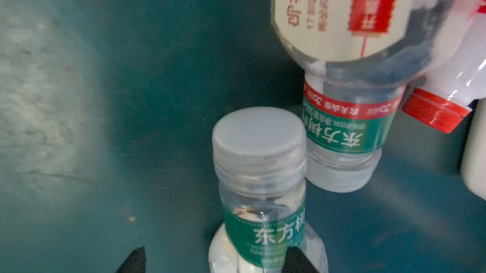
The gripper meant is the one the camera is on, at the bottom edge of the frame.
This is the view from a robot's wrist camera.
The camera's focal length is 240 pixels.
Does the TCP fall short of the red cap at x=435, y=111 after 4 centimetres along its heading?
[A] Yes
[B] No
[A] Yes

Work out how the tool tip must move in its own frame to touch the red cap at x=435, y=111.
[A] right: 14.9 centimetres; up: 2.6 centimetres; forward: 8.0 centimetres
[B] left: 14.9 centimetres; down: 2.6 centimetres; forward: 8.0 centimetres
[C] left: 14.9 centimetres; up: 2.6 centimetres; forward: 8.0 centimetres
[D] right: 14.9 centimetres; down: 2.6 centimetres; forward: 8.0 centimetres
[A] right: 14.9 centimetres; up: 2.6 centimetres; forward: 8.0 centimetres

